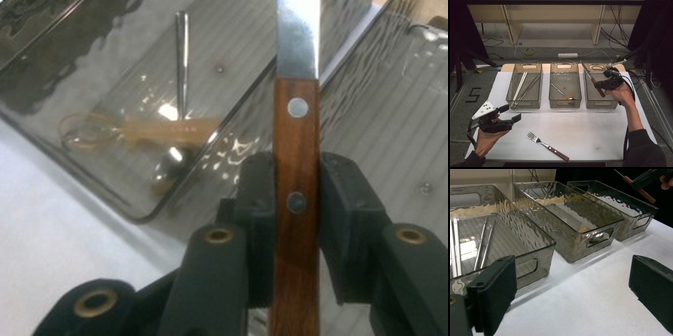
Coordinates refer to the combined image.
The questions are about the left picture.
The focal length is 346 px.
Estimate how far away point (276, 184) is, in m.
0.09
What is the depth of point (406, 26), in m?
0.28
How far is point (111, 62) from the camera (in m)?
0.29
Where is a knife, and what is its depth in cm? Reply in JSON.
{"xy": [296, 125], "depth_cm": 8.6}
